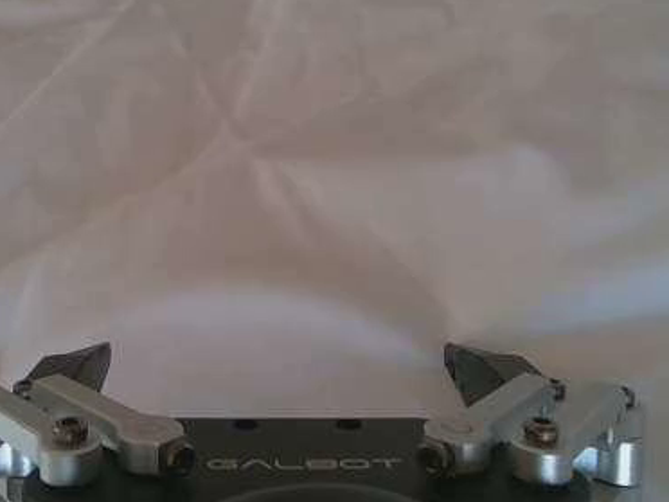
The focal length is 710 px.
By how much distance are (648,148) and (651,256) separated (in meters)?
0.04

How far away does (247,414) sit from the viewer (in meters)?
0.21

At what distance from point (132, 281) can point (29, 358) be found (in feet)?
0.16

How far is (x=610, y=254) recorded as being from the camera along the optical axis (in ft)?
0.71

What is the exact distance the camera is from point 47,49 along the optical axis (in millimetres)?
498

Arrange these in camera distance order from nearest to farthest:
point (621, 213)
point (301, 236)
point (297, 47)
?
point (621, 213) < point (301, 236) < point (297, 47)

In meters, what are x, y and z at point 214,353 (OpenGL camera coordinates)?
(-0.039, -0.033, -0.230)

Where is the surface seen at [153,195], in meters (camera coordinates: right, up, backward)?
(-0.076, 0.023, -0.291)

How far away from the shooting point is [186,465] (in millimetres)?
117

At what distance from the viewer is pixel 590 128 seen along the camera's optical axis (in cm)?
25.3

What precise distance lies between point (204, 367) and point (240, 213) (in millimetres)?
63

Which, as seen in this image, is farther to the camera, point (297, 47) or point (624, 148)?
point (297, 47)

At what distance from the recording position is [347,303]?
0.23 meters

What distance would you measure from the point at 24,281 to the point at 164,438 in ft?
0.66

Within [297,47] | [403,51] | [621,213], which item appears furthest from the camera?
[297,47]

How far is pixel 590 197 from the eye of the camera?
0.754 feet

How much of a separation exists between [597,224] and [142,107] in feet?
0.91

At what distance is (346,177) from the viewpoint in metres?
0.26

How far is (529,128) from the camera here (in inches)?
10.29

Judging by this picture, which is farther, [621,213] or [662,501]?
[621,213]

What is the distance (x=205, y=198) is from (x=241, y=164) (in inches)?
0.81

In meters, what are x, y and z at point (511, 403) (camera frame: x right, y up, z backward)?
(0.032, -0.028, -0.138)

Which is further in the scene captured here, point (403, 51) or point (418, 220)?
point (403, 51)
